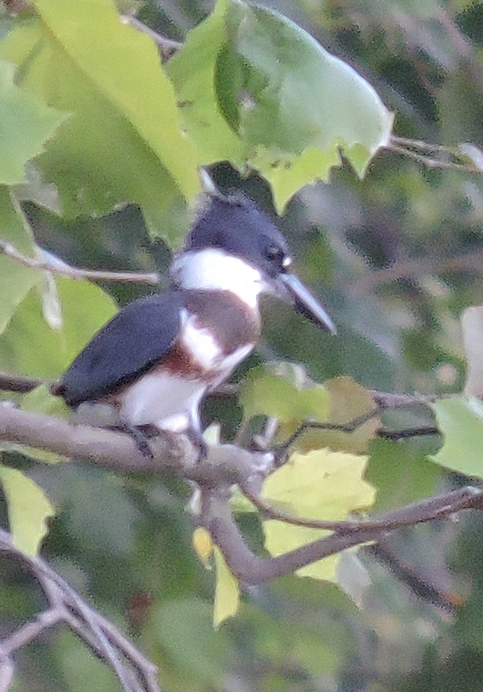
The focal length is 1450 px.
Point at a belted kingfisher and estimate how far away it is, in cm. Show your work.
Pixel: (192, 323)
Endpoints: (78, 406), (281, 234)
Size in the image = sqrt((281 - 78)^2 + (406 - 234)^2) = 266 px
Physical size: about 18.4 cm
Distance = focal length * physical size / size in the image = 1450 * 18.4 / 266 = 100.3 cm
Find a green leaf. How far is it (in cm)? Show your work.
Pixel: (314, 500)
Endpoints: (280, 554), (342, 453)
Size in the image = sqrt((342 - 280)^2 + (554 - 453)^2) = 119 px
Physical size: about 7.5 cm
Distance = focal length * physical size / size in the image = 1450 * 7.5 / 119 = 91.4 cm
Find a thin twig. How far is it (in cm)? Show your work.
Pixel: (328, 427)
Endpoints: (278, 447), (381, 410)
Size in the image = sqrt((381 - 278)^2 + (447 - 410)^2) = 109 px
Physical size: about 7.1 cm
Distance = focal length * physical size / size in the image = 1450 * 7.1 / 109 = 94.4 cm
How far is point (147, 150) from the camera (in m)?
0.895
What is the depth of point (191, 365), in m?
0.983
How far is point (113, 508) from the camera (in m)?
1.431
